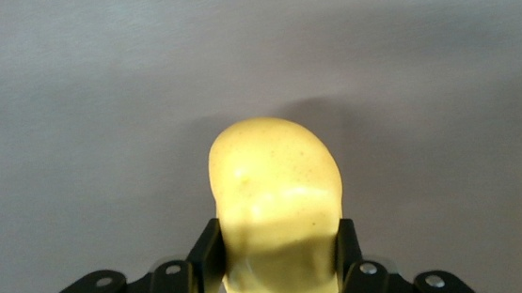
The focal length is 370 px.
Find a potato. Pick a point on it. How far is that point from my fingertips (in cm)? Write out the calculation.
Where the fingertips would meet: pixel (280, 254), depth ≈ 16.4 cm
Potato: pixel (275, 176), depth ≈ 13.5 cm
Ahead = object depth - fingertip depth = 13.5 - 16.4 = -2.9 cm
Right of the fingertips ≈ 0.0 cm
Down from the fingertips ≈ -4.0 cm
Total distance = √(ahead² + right² + down²) = √((-2.9)² + 0.0² + (-4.0)²) = 4.9 cm
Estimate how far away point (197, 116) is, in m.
0.204
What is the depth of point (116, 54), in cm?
19.5
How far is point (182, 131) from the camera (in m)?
0.205
